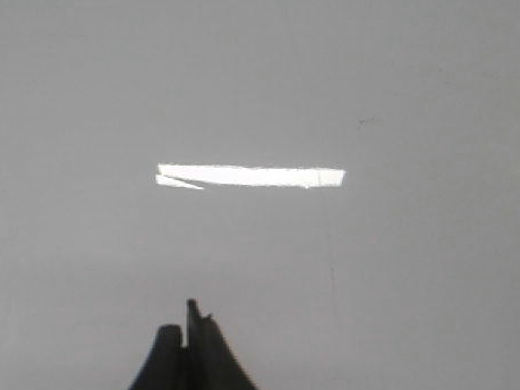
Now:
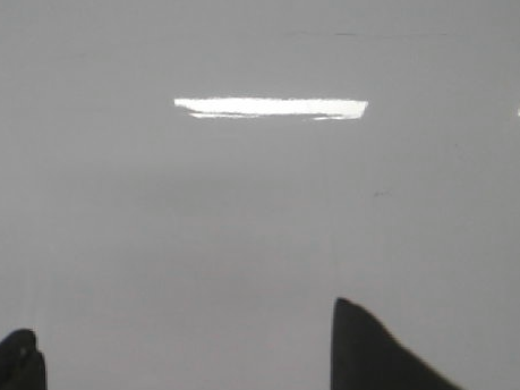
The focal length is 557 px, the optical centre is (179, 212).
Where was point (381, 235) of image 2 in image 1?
[367, 164]
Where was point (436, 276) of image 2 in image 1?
[428, 207]
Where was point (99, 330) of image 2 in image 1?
[63, 276]
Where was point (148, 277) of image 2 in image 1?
[120, 214]
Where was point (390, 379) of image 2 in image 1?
on the gripper
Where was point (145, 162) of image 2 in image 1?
[118, 91]
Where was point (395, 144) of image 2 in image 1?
[378, 68]
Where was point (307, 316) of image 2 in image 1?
[291, 255]
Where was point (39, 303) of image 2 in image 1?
out of view
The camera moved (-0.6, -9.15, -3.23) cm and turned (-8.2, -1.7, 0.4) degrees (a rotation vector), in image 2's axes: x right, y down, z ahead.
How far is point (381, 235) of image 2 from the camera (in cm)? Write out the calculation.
Same point in image 1: (367, 164)
Lens distortion: small
Corrected for the turn = (367, 164) rotated by (8.2, 1.7, -0.4) degrees = (390, 80)
Parallax in y = 80 - 235 = -155 px
Pixels from centre = 80 - 212 = -132 px
Depth = (focal length * move down - pixels from centre * move ahead) / parallax = (557 * (-9.15) - (-132) * (-3.23)) / (-155) = (-5096.55 - 426.36) / (-155) = -5522.91 / (-155) = 35.6 cm
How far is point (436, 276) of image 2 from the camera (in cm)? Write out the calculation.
Same point in image 1: (428, 207)
Lens distortion: small
Corrected for the turn = (428, 207) rotated by (8.2, 1.7, -0.4) degrees = (451, 124)
Parallax in y = 124 - 276 = -152 px
Pixels from centre = 124 - 212 = -88 px
Depth = (focal length * move down - pixels from centre * move ahead) / parallax = (557 * (-9.15) - (-88) * (-3.23)) / (-152) = (-5096.55 - 284.24) / (-152) = -5380.79 / (-152) = 35.4 cm
